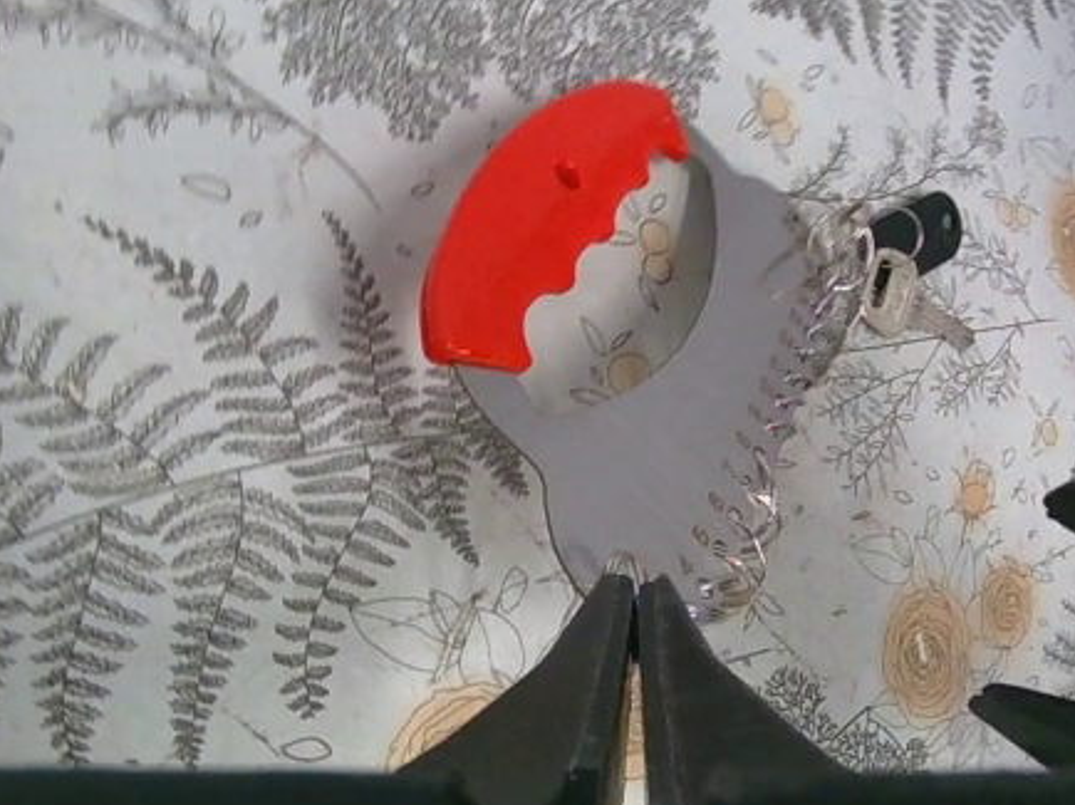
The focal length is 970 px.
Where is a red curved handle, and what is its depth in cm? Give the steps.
Position in the image: (553, 182)
Opposite edges: (476, 172), (583, 252)
Apparent span = √((583 − 476)² + (252 − 172)²) = 134 px
Actual span ≈ 2.8 cm
Depth = focal length × actual span / apparent span = 970 × 2.8 / 134 = 20.3 cm
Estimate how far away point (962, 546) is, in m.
0.298
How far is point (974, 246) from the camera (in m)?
0.314
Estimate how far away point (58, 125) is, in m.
0.167
